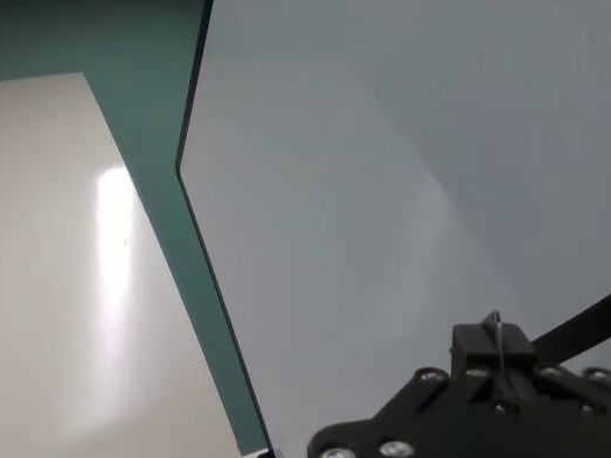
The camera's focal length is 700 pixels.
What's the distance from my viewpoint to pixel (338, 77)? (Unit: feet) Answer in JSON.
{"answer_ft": 1.6}
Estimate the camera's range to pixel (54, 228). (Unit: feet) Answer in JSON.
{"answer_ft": 5.2}
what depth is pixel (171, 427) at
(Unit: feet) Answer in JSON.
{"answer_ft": 4.3}
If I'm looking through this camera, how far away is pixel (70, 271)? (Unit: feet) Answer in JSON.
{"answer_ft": 4.9}
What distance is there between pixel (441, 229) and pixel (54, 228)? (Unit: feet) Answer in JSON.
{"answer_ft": 4.4}
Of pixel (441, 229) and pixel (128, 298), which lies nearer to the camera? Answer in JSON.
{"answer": "pixel (441, 229)"}
